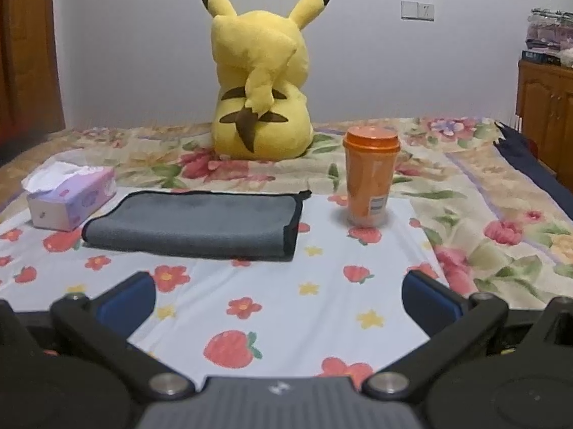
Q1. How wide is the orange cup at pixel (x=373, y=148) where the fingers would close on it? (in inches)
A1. Probably around 2.6 inches.

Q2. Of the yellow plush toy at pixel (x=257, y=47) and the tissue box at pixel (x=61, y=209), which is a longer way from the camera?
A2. The yellow plush toy is further away.

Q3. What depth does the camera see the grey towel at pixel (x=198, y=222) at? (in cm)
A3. About 52.9 centimetres.

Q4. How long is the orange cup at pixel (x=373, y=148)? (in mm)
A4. I'd guess 143 millimetres.

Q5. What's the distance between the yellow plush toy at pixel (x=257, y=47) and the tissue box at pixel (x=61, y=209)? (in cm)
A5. It's about 50.8 centimetres.

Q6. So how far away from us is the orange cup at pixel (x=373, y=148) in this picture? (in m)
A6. The camera is 0.486 metres from the orange cup at pixel (x=373, y=148).

